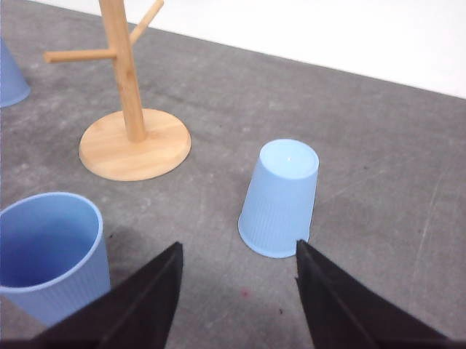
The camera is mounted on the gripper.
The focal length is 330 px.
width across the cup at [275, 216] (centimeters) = 7
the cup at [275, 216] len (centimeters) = 13
